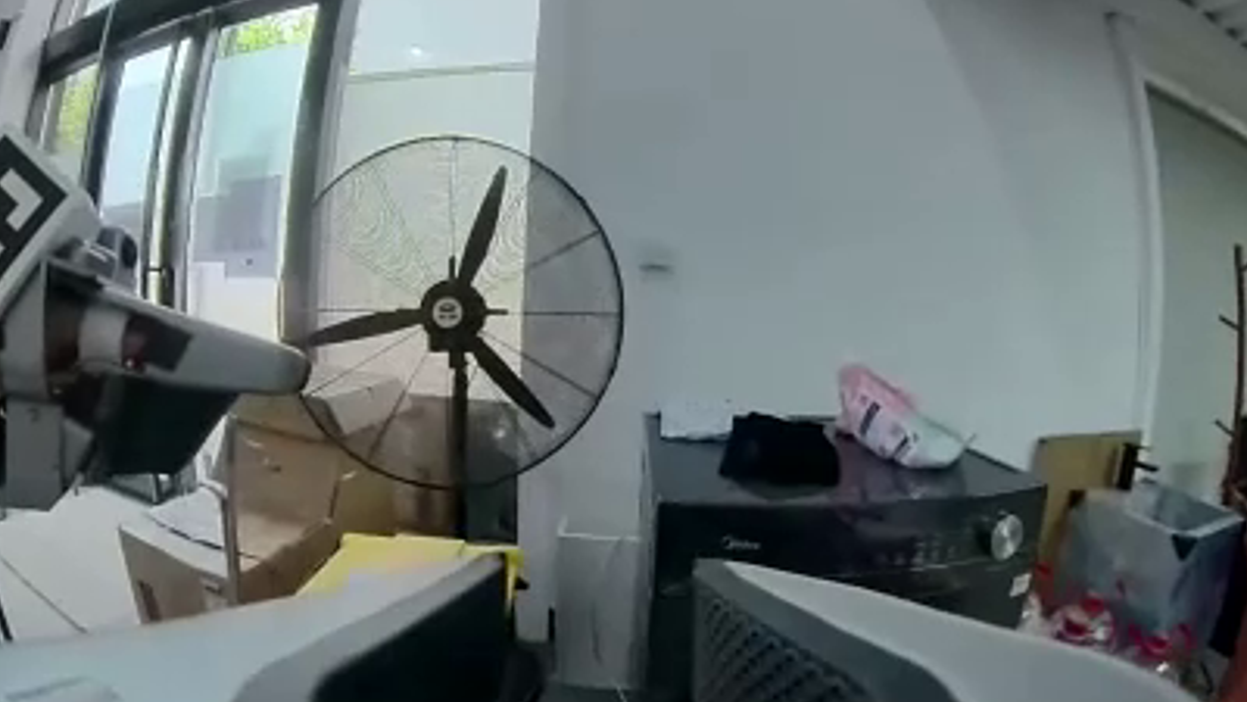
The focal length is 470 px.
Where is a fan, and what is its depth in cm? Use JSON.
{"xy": [462, 279], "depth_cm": 98.8}
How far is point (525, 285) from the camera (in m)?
1.067
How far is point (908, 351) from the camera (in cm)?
123.3
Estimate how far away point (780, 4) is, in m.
1.189
